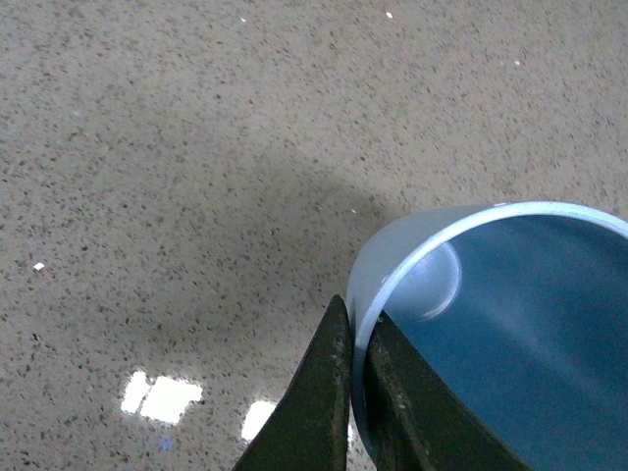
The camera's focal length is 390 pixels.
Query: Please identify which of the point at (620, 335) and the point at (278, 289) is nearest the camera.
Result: the point at (620, 335)
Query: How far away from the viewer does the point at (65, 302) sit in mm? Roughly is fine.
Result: 187 millimetres
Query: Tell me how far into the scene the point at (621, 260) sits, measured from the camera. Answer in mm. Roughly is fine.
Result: 94 millimetres
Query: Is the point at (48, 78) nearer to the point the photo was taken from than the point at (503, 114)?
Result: yes
